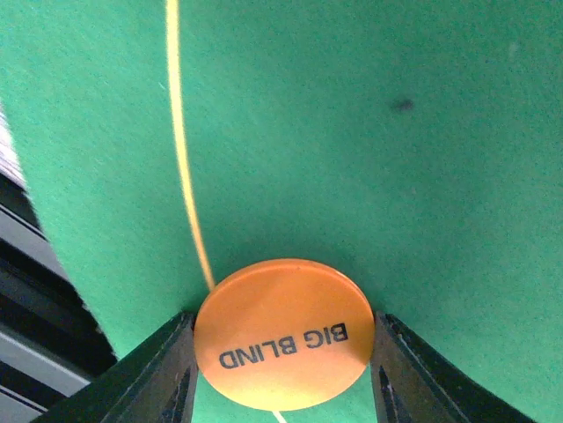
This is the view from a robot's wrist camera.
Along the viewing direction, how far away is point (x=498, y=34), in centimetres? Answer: 7.1 cm.
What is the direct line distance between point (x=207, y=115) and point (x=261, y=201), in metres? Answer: 0.023 m.
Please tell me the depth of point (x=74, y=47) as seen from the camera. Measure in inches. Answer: 2.6 in.
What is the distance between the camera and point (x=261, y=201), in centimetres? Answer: 8.1 cm.
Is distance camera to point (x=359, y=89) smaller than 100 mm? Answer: Yes.
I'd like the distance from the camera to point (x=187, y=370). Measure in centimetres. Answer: 8.8 cm.
